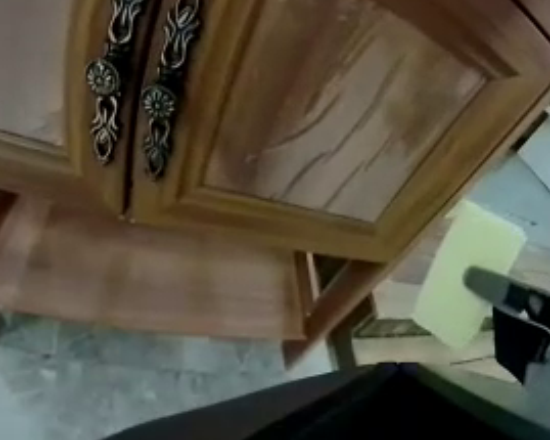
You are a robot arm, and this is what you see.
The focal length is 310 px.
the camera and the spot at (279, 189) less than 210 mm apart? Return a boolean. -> false
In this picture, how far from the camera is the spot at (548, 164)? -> 1540 mm
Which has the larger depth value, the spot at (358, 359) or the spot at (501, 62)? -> the spot at (358, 359)
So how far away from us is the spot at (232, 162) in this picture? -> 245 mm
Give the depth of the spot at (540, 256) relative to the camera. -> 986 mm
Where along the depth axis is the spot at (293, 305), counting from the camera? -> 565 mm
